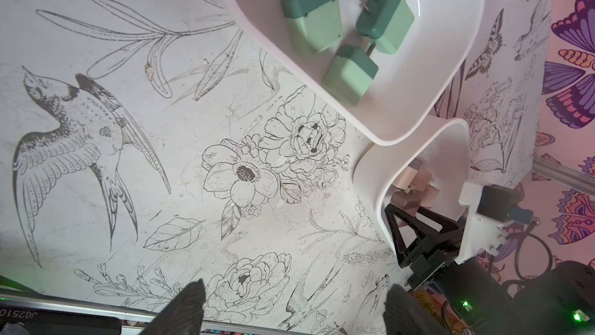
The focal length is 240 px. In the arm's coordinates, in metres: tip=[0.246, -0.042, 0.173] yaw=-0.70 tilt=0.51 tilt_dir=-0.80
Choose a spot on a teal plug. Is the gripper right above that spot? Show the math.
Teal plug: at (385, 19)
Going straight down, the gripper lands at: (206, 136)
Offset right in the picture ≈ 0.172 m
Offset up in the picture ≈ 0.086 m
Picture right, in the arm's axes = (cos(yaw), sin(yaw)) = (cos(-0.70), sin(-0.70)) = (0.765, -0.644)
Picture up, in the arm's axes = (-sin(yaw), cos(yaw)) = (0.644, 0.765)
Move = offset right × picture right + offset up × picture up = 0.172 × (0.765, -0.644) + 0.086 × (0.644, 0.765) = (0.187, -0.045) m
Target = tip + move = (0.246, -0.042) + (0.187, -0.045) = (0.433, -0.087) m
Length of the move = √(0.187² + (-0.045)²) = 0.192 m
Lined up (within 0.02 m)? 0.192 ≥ 0.02, so no
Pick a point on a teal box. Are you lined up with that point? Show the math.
Teal box: at (351, 72)
Going straight down, the gripper lands at: (206, 136)
Offset right in the picture ≈ 0.137 m
Offset up in the picture ≈ 0.045 m
Picture right, in the arm's axes = (cos(yaw), sin(yaw)) = (cos(-0.70), sin(-0.70)) = (0.765, -0.644)
Picture up, in the arm's axes = (-sin(yaw), cos(yaw)) = (0.644, 0.765)
Move = offset right × picture right + offset up × picture up = 0.137 × (0.765, -0.644) + 0.045 × (0.644, 0.765) = (0.134, -0.054) m
Target = tip + move = (0.246, -0.042) + (0.134, -0.054) = (0.380, -0.096) m
Length of the move = √(0.134² + (-0.054)²) = 0.144 m
Lined up (within 0.02 m)? 0.144 ≥ 0.02, so no
